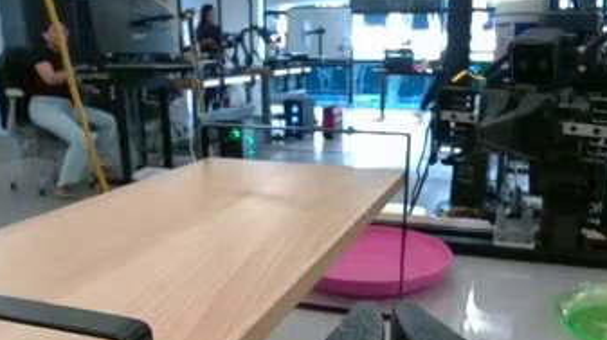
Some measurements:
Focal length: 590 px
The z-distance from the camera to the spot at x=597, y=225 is 73.1 centimetres.
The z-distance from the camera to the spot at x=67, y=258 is 30.9 centimetres.
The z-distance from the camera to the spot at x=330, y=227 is 36.2 centimetres.
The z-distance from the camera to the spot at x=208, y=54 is 486.1 centimetres.
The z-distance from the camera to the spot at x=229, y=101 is 483.3 centimetres.
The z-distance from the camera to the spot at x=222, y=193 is 45.3 centimetres.
